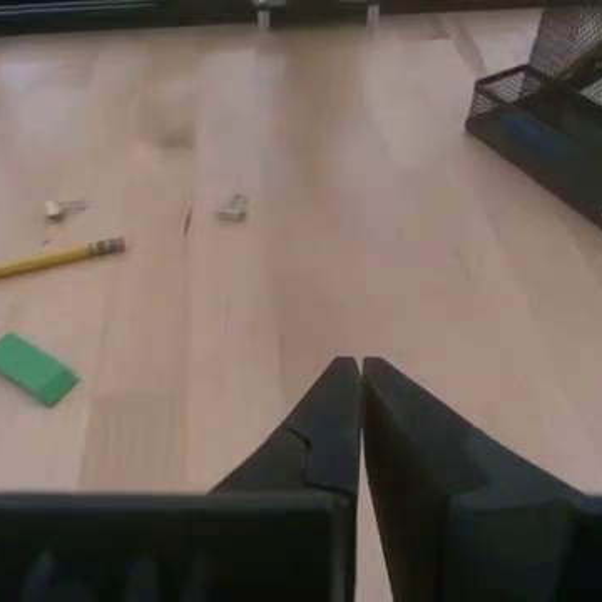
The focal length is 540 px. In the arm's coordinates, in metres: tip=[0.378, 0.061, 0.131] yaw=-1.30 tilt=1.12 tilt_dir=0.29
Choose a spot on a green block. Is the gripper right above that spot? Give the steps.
Green block: at (17, 360)
Going straight down, the gripper lands at: (348, 590)
Offset right in the picture ≈ -0.165 m
Offset up in the picture ≈ 0.103 m
Picture right, in the arm's axes = (cos(yaw), sin(yaw)) = (cos(-1.30), sin(-1.30)) = (0.267, -0.964)
Picture up, in the arm's axes = (-sin(yaw), cos(yaw)) = (0.964, 0.267)
Move = offset right × picture right + offset up × picture up = -0.165 × (0.267, -0.964) + 0.103 × (0.964, 0.267) = (0.055, 0.187) m
Target = tip + move = (0.378, 0.061) + (0.055, 0.187) = (0.433, 0.248) m
Distance to move = √(0.055² + 0.187²) = 0.195 m
Lined up (within 0.02 m)? 0.195 ≥ 0.02, so no
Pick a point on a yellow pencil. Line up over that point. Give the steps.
Yellow pencil: at (102, 248)
Going straight down, the gripper lands at: (348, 590)
Offset right in the picture ≈ -0.143 m
Offset up in the picture ≈ 0.186 m
Picture right, in the arm's axes = (cos(yaw), sin(yaw)) = (cos(-1.30), sin(-1.30)) = (0.267, -0.964)
Picture up, in the arm's axes = (-sin(yaw), cos(yaw)) = (0.964, 0.267)
Move = offset right × picture right + offset up × picture up = -0.143 × (0.267, -0.964) + 0.186 × (0.964, 0.267) = (0.141, 0.188) m
Target = tip + move = (0.378, 0.061) + (0.141, 0.188) = (0.519, 0.249) m
Distance to move = √(0.141² + 0.188²) = 0.235 m
Lined up to begin with (within 0.02 m)? 0.235 ≥ 0.02, so no
